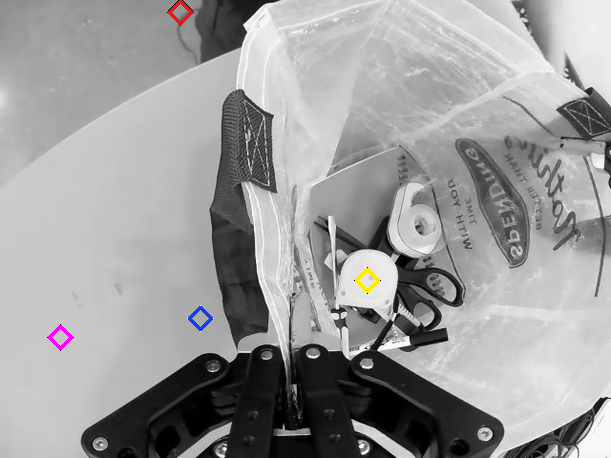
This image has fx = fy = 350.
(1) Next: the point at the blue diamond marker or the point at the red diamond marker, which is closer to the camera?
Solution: the point at the blue diamond marker
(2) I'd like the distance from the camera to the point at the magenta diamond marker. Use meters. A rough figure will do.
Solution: 0.32 m
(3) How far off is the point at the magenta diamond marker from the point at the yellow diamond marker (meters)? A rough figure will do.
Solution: 0.35 m
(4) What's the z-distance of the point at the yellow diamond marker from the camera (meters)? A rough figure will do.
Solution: 0.32 m
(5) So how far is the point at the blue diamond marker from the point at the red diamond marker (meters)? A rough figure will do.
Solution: 1.47 m
